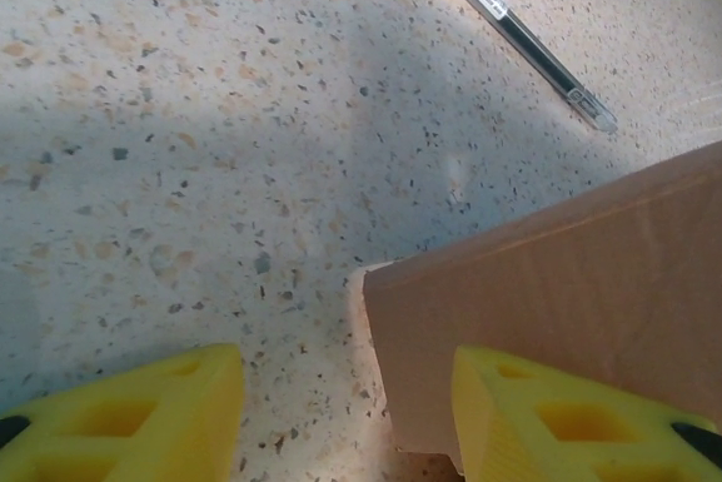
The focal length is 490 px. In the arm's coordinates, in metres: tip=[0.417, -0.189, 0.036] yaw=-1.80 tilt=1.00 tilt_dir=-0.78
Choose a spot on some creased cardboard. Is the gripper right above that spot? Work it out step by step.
Creased cardboard: at (611, 286)
Where the gripper would land: (281, 367)
Offset right in the picture ≈ 0.019 m
Offset up in the picture ≈ 0.013 m
Picture right, in the arm's axes = (cos(yaw), sin(yaw)) = (cos(-1.80), sin(-1.80)) = (-0.227, -0.974)
Picture up, in the arm's axes = (-sin(yaw), cos(yaw)) = (0.974, -0.227)
Move = offset right · picture right + offset up · picture up = 0.019 · (-0.227, -0.974) + 0.013 · (0.974, -0.227) = (0.008, -0.021) m
New position = tip + move = (0.417, -0.189) + (0.008, -0.021) = (0.425, -0.210) m
Distance to move = √(0.008² + (-0.021)²) = 0.022 m
Lined up (within 0.02 m)? 0.022 ≥ 0.02, so no
